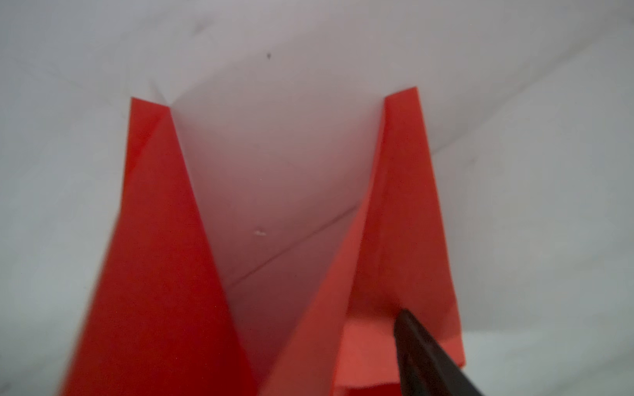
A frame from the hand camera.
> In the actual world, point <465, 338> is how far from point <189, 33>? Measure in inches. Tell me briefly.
About 5.3 inches apart.
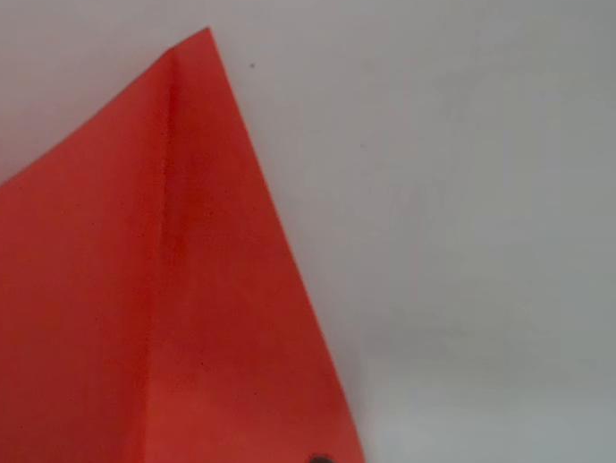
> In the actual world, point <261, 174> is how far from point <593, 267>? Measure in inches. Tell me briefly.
About 2.4 inches apart.
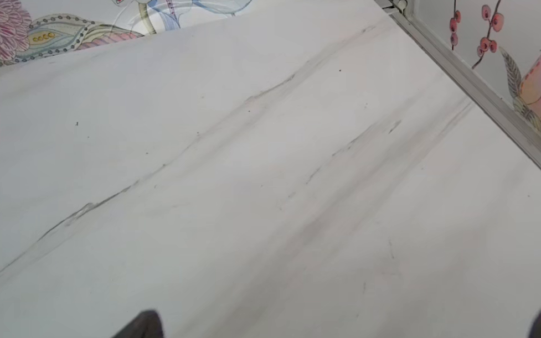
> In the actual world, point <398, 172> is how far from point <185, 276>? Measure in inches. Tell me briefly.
About 5.5 inches apart.
